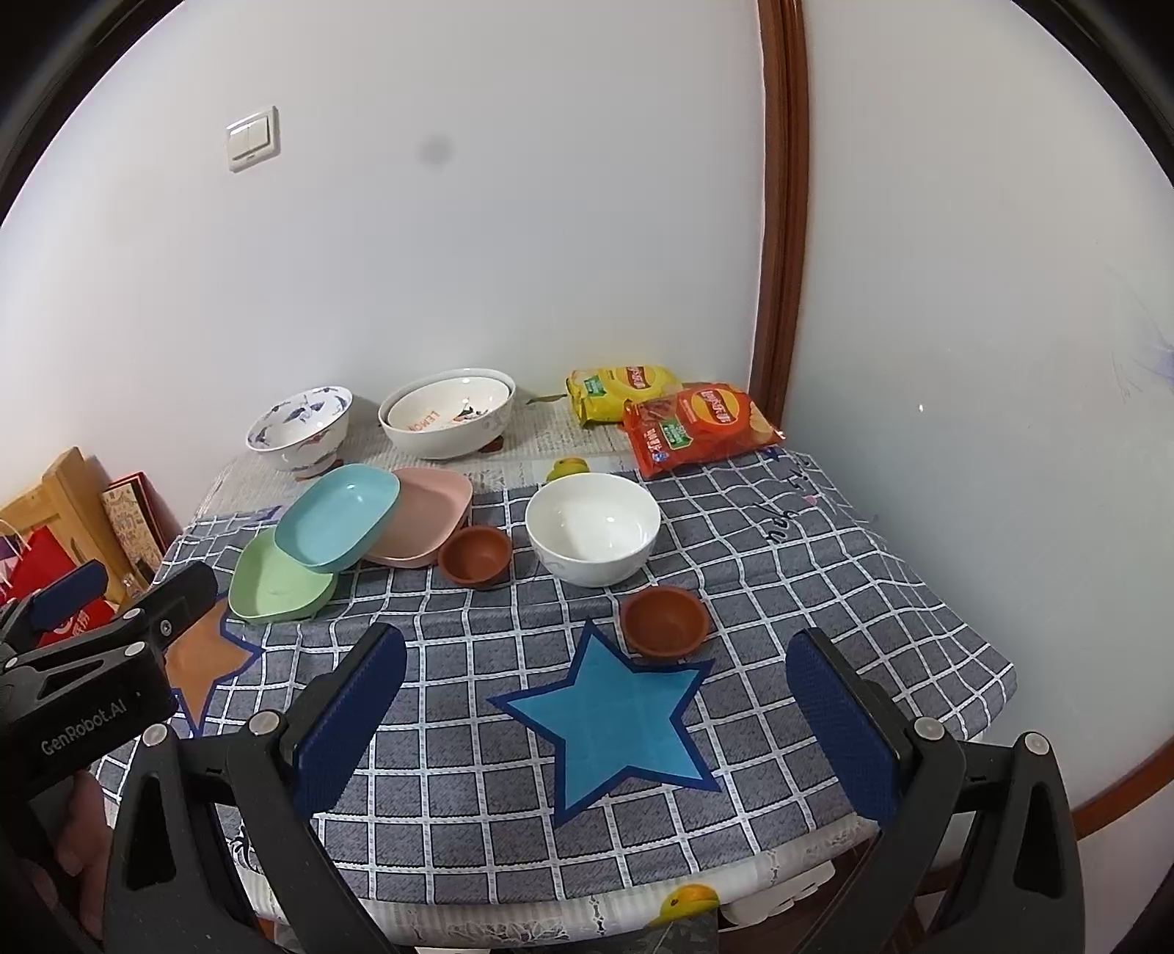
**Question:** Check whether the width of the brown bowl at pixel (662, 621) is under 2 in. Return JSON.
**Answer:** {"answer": false}

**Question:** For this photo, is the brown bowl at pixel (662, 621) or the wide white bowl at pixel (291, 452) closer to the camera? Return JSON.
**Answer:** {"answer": "brown bowl"}

